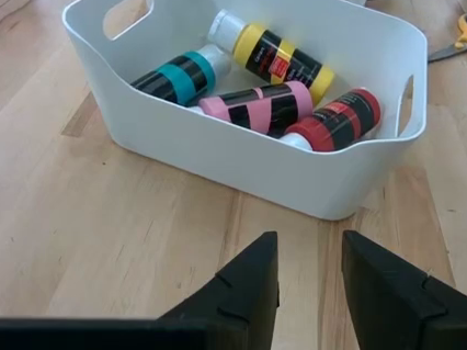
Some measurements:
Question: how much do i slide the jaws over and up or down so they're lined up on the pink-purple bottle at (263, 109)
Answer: 0.8 in left / 0.8 in up

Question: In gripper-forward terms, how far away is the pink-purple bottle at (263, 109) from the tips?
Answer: 5.3 in

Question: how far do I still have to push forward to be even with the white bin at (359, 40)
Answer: 7.3 in

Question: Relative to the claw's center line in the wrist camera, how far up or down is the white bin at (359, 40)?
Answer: 2.6 in up

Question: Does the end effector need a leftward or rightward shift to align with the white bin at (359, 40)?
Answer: right

